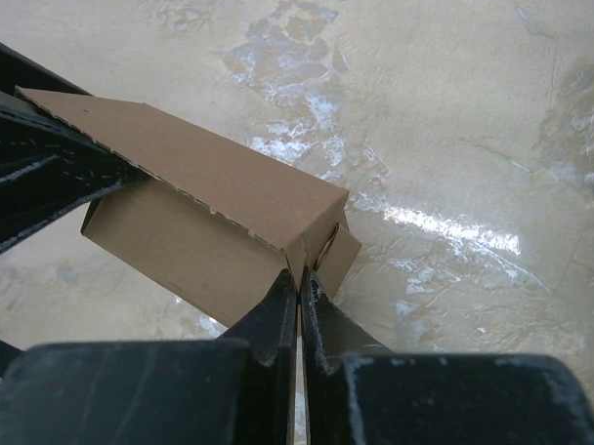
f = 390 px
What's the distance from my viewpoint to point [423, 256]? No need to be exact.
0.24 meters
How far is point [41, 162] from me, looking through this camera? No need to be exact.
0.13 meters
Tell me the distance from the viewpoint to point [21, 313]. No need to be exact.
0.31 meters
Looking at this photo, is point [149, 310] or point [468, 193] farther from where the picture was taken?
point [149, 310]
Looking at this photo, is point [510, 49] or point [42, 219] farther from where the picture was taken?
point [510, 49]
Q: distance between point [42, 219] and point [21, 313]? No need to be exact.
0.23 meters
